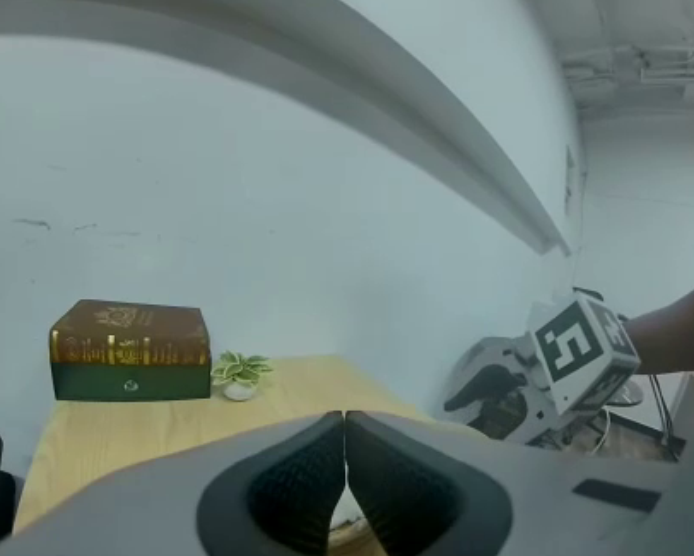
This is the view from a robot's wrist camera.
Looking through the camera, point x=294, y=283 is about 596 mm away.
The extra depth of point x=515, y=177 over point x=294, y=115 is 484 mm.
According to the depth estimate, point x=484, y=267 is 1213 mm from the camera.
